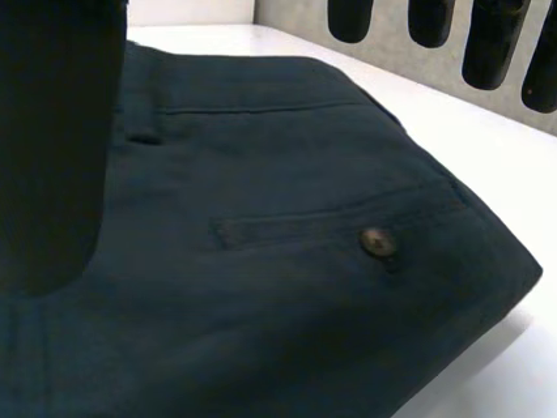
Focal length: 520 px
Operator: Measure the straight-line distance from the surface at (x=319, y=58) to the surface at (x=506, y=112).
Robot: 29.5 cm
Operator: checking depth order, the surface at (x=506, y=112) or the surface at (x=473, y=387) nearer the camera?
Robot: The surface at (x=473, y=387)
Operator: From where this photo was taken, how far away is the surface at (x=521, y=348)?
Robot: 26.6 cm
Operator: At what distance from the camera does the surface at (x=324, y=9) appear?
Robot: 84.9 cm
